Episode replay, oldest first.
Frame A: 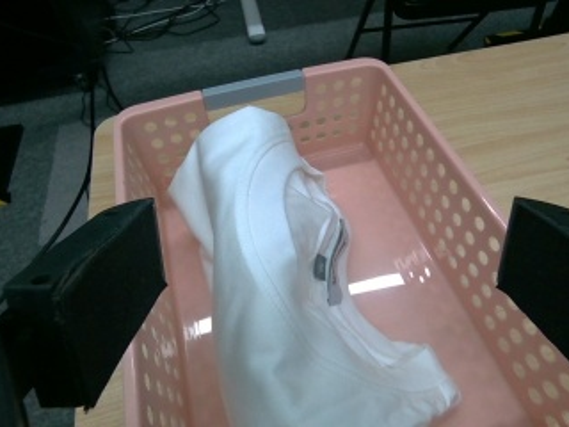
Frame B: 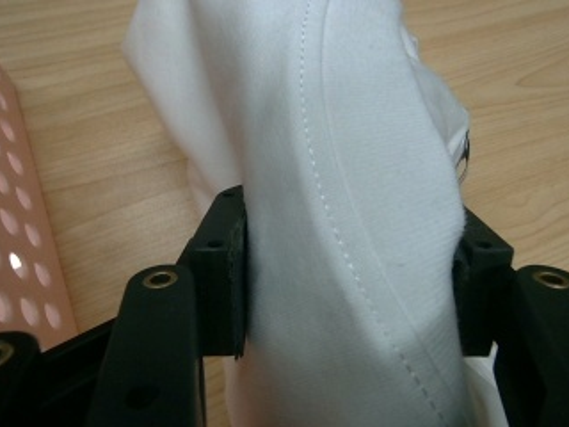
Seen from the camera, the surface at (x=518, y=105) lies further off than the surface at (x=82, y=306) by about 5.0 cm.
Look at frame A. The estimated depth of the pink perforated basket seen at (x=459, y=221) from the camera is 24.7 cm.
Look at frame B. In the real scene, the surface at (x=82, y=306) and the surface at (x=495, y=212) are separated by 18.7 cm, point to point.
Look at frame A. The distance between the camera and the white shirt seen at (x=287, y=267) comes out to 18.7 cm.
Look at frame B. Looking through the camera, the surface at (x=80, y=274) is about 15.8 cm away.
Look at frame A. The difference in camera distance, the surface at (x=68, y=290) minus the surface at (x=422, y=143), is -20.1 cm.
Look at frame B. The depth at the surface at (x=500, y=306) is 7.3 cm.
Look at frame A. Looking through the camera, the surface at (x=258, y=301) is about 17.6 cm away.
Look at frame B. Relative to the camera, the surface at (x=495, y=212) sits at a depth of 18.2 cm.
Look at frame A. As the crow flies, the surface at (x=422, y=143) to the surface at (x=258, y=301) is 16.5 cm.
